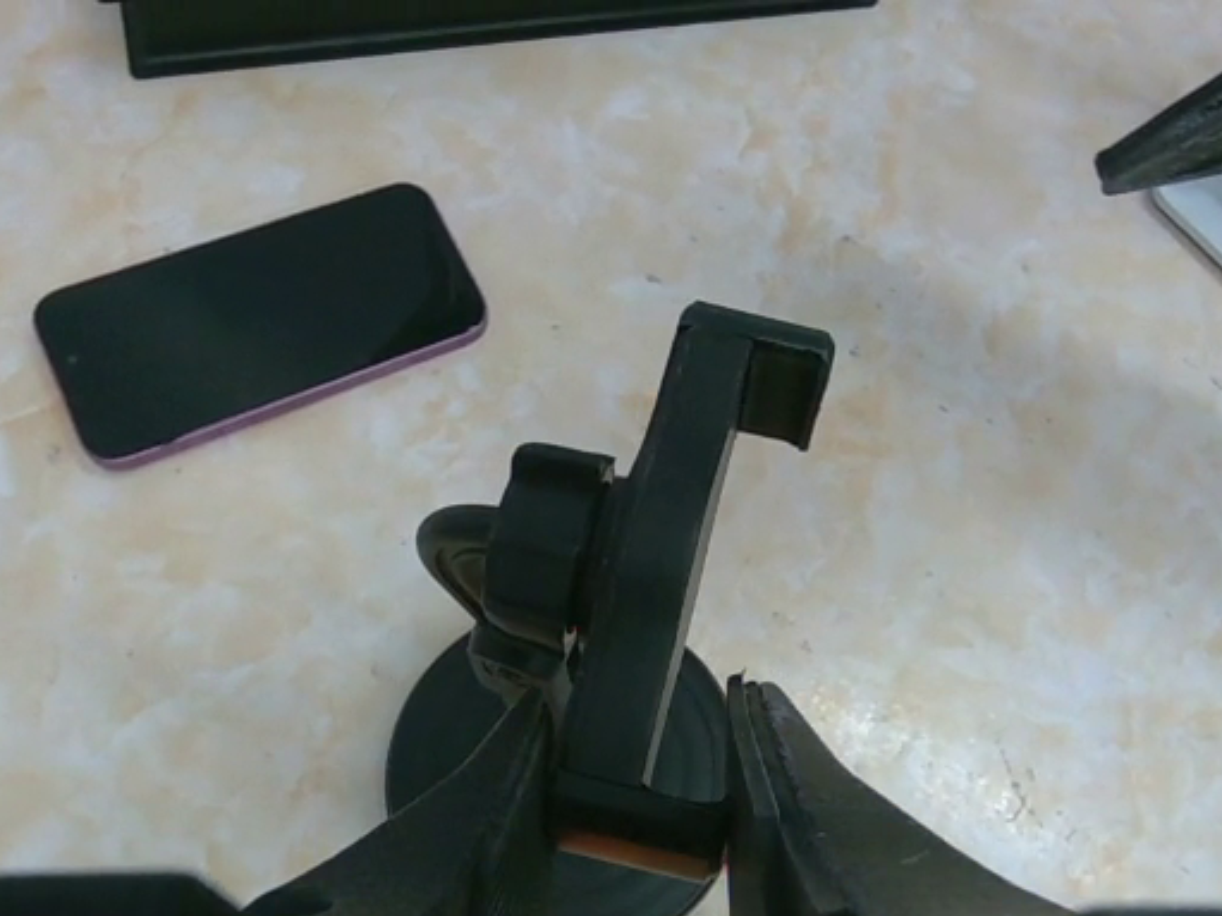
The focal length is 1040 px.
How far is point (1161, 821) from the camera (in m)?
0.360
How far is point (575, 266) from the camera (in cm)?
39.9
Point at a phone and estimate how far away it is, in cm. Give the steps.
Pixel: (225, 333)
Opposite edges: (63, 390), (454, 247)
Apparent size = √((454 - 63)² + (390 - 247)²) = 416 px
Actual size ≈ 14.4 cm
Depth = focal length × actual size / apparent size = 1040 × 14.4 / 416 = 36.0 cm
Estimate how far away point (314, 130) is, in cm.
40.4
